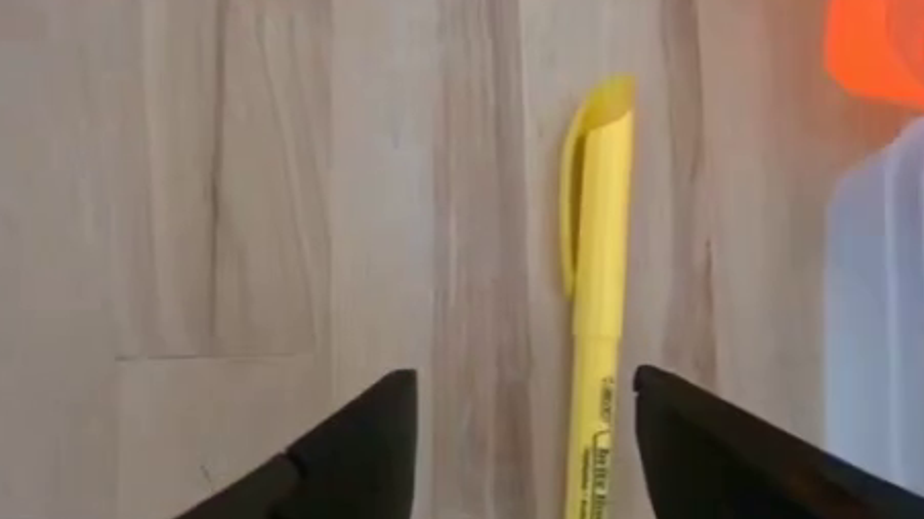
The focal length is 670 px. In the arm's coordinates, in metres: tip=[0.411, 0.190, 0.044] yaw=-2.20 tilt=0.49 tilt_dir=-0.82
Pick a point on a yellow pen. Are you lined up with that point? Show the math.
Yellow pen: at (593, 380)
Spot straight below the gripper: (492, 384)
Gap right in the image ≈ 0.022 m
Gap up in the image ≈ 0.001 m
Image right, in the arm's axes = (cos(yaw), sin(yaw)) = (cos(-2.20), sin(-2.20)) = (-0.589, -0.808)
Image up, in the arm's axes = (-sin(yaw), cos(yaw)) = (0.808, -0.589)
Move = gap right * image right + gap up * image up = 0.022 * (-0.589, -0.808) + 0.001 * (0.808, -0.589) = (-0.012, -0.018) m
Target = tip + move = (0.411, 0.190) + (-0.012, -0.018) = (0.399, 0.172) m
Length of the move = sqrt((-0.012)^2 + (-0.018)^2) = 0.022 m
Lined up (within 0.02 m)? 0.022 >= 0.02, so no
